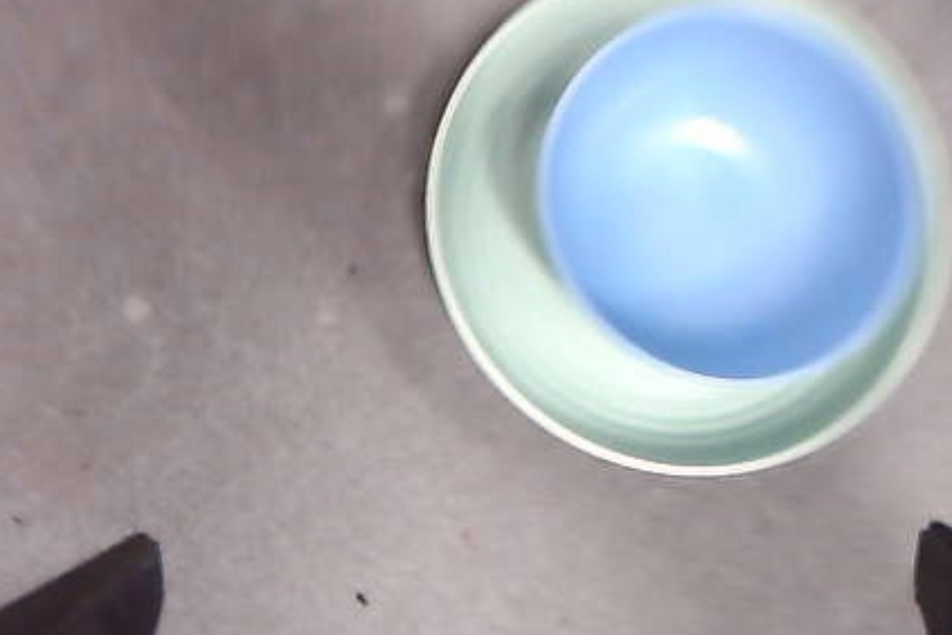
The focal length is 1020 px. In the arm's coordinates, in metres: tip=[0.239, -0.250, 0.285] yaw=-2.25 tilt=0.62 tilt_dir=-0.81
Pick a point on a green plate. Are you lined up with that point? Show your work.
Green plate: pixel (624, 406)
Where the gripper would land if it went straight down: (483, 571)
Offset right in the picture ~ 0.053 m
Offset up in the picture ~ 0.060 m
Picture right, in the arm's axes = (cos(yaw), sin(yaw)) = (cos(-2.25), sin(-2.25)) = (-0.628, -0.778)
Picture up, in the arm's axes = (-sin(yaw), cos(yaw)) = (0.778, -0.628)
Move = offset right * picture right + offset up * picture up = 0.053 * (-0.628, -0.778) + 0.060 * (0.778, -0.628) = (0.013, -0.079) m
New position = tip + move = (0.239, -0.250) + (0.013, -0.079) = (0.252, -0.329) m
Length of the move = sqrt(0.013**2 + (-0.079)**2) = 0.080 m
Lined up (within 0.02 m)? 0.080 >= 0.02, so no
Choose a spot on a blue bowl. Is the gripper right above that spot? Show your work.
Blue bowl: pixel (730, 185)
Where the gripper would land if it went straight down: (483, 571)
Offset right in the picture ~ 0.096 m
Offset up in the picture ~ 0.147 m
Picture right, in the arm's axes = (cos(yaw), sin(yaw)) = (cos(-2.25), sin(-2.25)) = (-0.628, -0.778)
Picture up, in the arm's axes = (-sin(yaw), cos(yaw)) = (0.778, -0.628)
Move = offset right * picture right + offset up * picture up = 0.096 * (-0.628, -0.778) + 0.147 * (0.778, -0.628) = (0.054, -0.167) m
New position = tip + move = (0.239, -0.250) + (0.054, -0.167) = (0.293, -0.417) m
Length of the move = sqrt(0.054**2 + (-0.167)**2) = 0.176 m
Lined up (within 0.02 m)? 0.176 >= 0.02, so no
